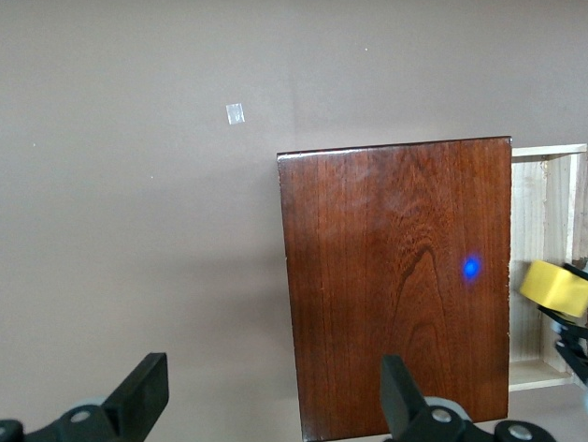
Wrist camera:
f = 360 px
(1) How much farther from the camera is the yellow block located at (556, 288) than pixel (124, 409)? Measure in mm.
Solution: 339 millimeters
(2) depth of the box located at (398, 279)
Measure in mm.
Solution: 405 millimeters
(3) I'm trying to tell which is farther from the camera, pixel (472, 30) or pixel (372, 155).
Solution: Pixel (472, 30)
